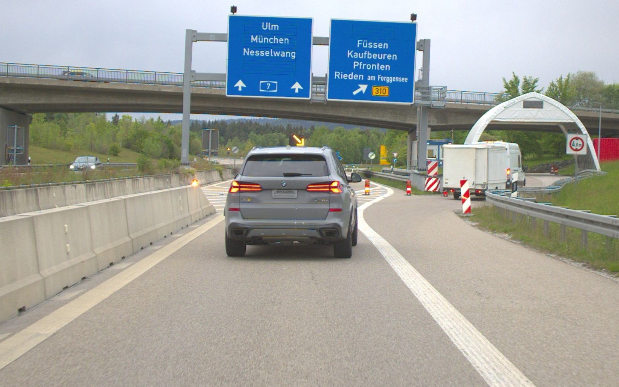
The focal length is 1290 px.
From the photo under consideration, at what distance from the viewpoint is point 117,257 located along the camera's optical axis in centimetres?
1797

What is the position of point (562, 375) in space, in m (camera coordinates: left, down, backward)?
(-1.85, 1.32, -9.41)

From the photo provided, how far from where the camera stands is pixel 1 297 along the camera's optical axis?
1161cm

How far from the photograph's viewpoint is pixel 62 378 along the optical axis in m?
9.03

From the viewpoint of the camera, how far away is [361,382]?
8934 millimetres

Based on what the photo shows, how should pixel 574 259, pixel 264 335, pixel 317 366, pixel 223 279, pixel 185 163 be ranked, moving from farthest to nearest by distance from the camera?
pixel 185 163, pixel 574 259, pixel 223 279, pixel 264 335, pixel 317 366

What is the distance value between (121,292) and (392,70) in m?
65.3

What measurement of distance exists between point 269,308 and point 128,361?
381 centimetres

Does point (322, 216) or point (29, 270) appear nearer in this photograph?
point (29, 270)

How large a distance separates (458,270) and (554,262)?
2.26 metres

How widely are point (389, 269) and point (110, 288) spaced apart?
16.1 ft

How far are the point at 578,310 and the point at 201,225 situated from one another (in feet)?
57.8

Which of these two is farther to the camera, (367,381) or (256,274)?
(256,274)

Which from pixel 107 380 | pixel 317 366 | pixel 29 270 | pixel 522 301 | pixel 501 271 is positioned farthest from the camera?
pixel 501 271

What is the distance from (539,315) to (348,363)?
3850 mm

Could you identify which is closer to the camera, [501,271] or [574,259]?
[501,271]

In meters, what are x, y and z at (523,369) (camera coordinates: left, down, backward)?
(-1.61, 1.31, -9.63)

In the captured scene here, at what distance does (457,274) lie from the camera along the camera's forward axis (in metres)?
17.9

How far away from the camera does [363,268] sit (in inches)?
734

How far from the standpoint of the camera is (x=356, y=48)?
79.2 m

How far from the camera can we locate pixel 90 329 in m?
11.6

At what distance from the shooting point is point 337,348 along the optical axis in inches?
418

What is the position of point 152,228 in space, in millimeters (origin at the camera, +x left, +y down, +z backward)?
(2707, 605, -22193)
